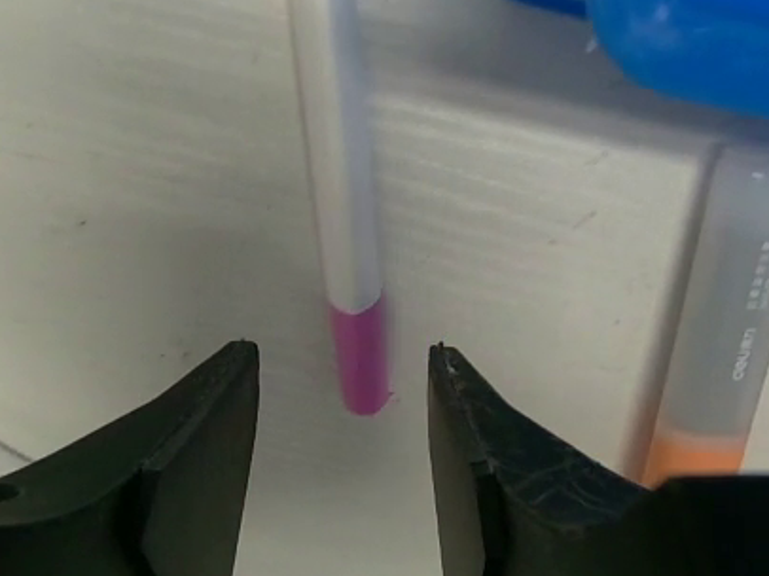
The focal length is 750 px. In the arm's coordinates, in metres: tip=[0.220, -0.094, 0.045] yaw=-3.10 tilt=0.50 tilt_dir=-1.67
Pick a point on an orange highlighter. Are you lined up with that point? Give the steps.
Orange highlighter: pixel (741, 328)
Where the gripper would land: (335, 289)
Error right in the image ~ 0.097 m
Error up in the image ~ -0.006 m
Image right, in the arm's axes = (cos(yaw), sin(yaw)) = (cos(-3.10), sin(-3.10)) = (-0.999, -0.042)
Image up, in the arm's axes = (-sin(yaw), cos(yaw)) = (0.042, -0.999)
Move = error right * image right + error up * image up = 0.097 * (-0.999, -0.042) + (-0.006) * (0.042, -0.999) = (-0.097, 0.002) m
Target = tip + move = (0.220, -0.094) + (-0.097, 0.002) = (0.123, -0.092) m
Length of the move = sqrt((-0.097)**2 + 0.002**2) = 0.097 m
Lined up (within 0.02 m)? 0.097 >= 0.02, so no
